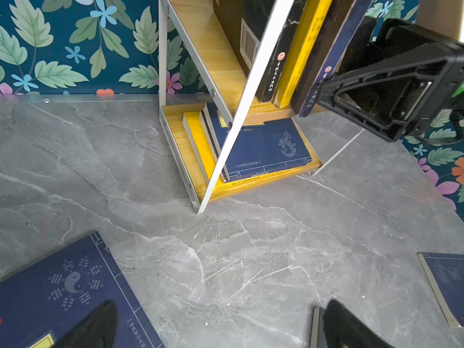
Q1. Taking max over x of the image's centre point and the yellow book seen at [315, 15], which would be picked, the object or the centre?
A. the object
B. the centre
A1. A. the object

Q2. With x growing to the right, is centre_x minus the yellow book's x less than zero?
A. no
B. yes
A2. B. yes

